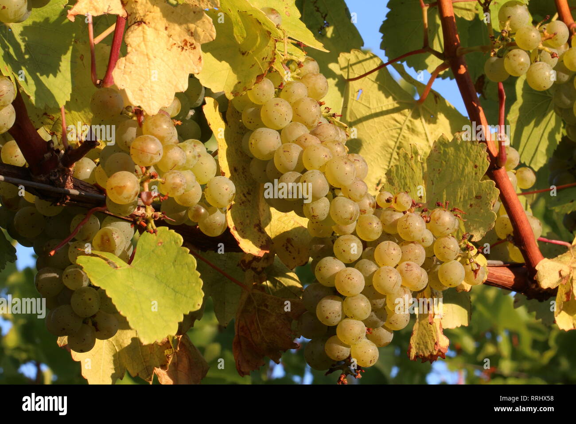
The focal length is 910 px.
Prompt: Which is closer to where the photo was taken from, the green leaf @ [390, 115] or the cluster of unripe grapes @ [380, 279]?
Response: cluster of unripe grapes

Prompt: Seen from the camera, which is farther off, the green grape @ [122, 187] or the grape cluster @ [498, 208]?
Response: grape cluster

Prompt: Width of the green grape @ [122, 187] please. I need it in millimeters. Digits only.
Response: 12

